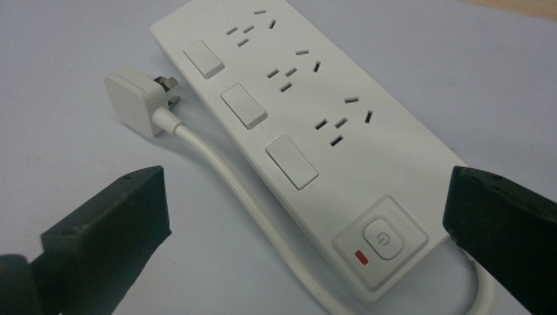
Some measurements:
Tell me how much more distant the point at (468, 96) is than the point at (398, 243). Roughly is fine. Around 5 centimetres.
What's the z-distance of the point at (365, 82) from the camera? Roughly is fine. Around 17 centimetres.
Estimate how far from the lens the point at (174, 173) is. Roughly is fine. Around 18 centimetres.
